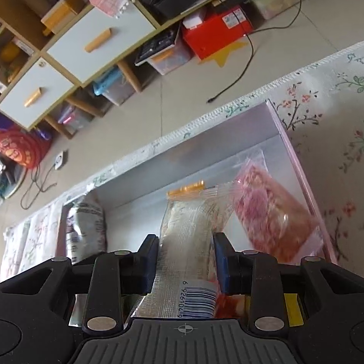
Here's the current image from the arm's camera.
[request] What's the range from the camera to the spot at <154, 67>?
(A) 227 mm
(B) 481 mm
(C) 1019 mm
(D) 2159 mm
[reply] (C)
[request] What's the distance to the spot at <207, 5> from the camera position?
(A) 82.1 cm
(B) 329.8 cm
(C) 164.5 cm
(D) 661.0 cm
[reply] (A)
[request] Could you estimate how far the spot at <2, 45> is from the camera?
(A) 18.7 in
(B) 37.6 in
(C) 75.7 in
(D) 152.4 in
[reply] (B)
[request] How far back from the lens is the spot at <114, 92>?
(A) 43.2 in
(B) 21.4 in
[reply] (A)
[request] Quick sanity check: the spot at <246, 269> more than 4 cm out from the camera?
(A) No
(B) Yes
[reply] (B)
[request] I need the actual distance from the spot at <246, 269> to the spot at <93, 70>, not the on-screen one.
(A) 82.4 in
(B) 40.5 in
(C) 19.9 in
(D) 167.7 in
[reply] (B)
